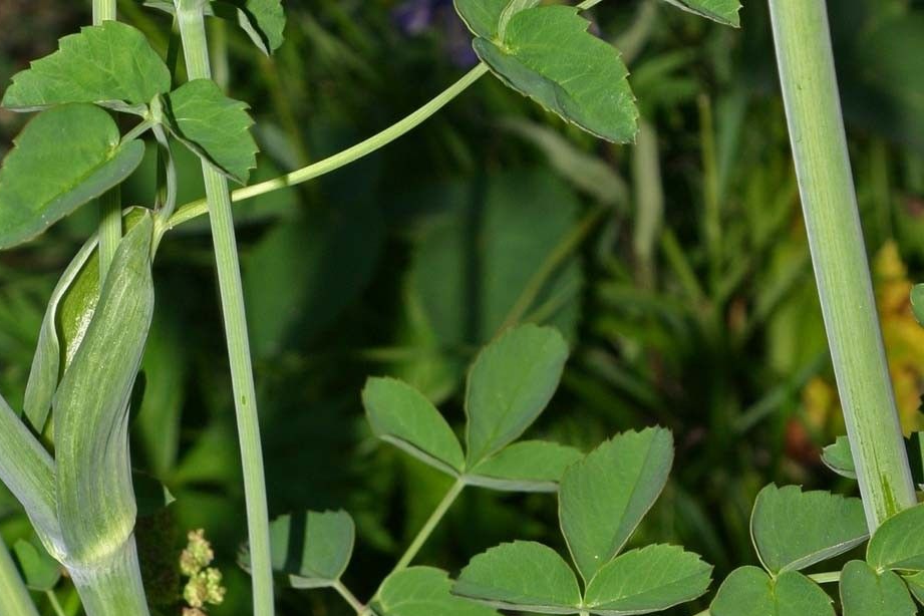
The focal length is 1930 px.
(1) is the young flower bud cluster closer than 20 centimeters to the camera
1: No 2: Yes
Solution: 1
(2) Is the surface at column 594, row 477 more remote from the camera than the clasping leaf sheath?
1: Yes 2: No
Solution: 1
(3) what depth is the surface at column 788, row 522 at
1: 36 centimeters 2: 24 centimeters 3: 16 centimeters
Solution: 1
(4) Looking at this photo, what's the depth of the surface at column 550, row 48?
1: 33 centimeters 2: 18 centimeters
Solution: 1
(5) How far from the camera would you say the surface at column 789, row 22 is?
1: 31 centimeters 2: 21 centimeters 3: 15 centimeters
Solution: 1
